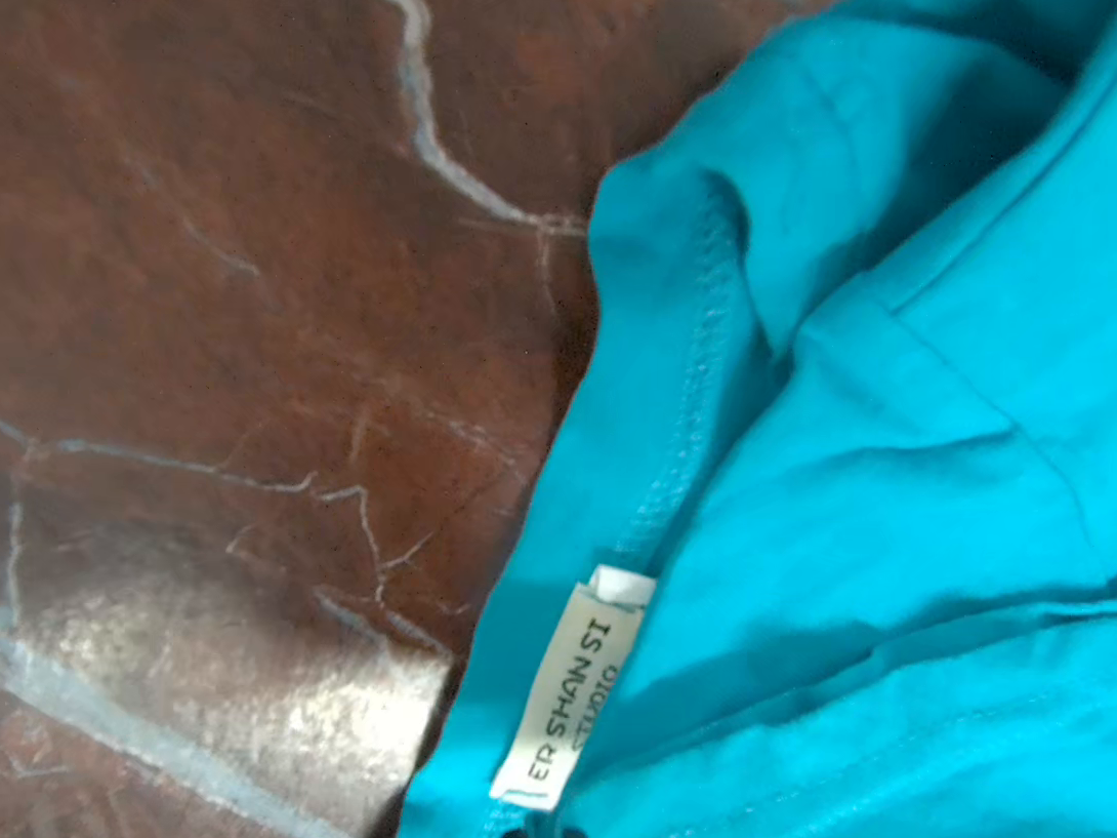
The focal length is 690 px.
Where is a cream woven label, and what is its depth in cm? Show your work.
Pixel: (587, 652)
Edge pixels: (518, 804), (623, 571)
Size in the image = √((623 − 518)² + (804 − 571)²) = 256 px
Physical size ≈ 4.3 cm
Distance from the camera = focal length × physical size ÷ size in the image = 690 × 4.3 ÷ 256 = 11.6 cm
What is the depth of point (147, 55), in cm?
8.4
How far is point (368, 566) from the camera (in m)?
0.108
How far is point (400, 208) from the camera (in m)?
0.095
